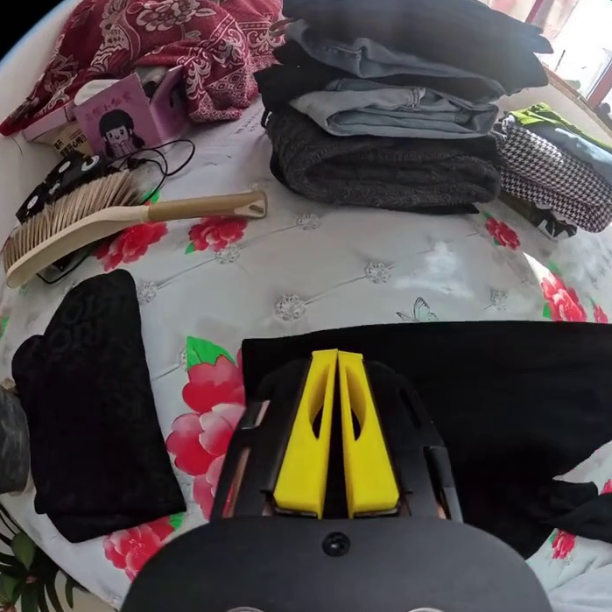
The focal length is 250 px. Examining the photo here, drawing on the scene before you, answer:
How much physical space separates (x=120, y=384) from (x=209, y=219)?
24.8 cm

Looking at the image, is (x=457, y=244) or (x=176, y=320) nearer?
(x=176, y=320)

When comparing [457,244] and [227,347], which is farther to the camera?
[457,244]

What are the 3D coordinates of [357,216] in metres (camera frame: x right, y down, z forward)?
(0.072, -0.132, 0.347)

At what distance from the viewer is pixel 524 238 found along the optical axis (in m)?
0.36

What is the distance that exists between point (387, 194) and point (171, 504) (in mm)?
457

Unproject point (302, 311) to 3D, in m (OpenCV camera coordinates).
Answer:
(-0.004, 0.005, 0.275)

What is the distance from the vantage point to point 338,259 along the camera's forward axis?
0.31 m

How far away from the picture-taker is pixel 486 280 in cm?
30.8

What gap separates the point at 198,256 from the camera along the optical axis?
312mm

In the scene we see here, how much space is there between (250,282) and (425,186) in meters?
0.30

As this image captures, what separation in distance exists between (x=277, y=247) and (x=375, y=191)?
0.16m

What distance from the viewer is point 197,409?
227 millimetres

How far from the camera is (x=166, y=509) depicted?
15.9cm

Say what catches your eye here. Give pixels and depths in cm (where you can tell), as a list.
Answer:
- folded black garment (89,407)
- brush (107,219)
- bed (339,268): 30.3 cm
- red patterned quilt (155,22)
- black pants (496,382)
- houndstooth garment (549,176)

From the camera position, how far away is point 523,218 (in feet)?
1.30

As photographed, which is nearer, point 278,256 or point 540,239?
point 278,256

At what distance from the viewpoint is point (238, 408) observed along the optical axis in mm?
227
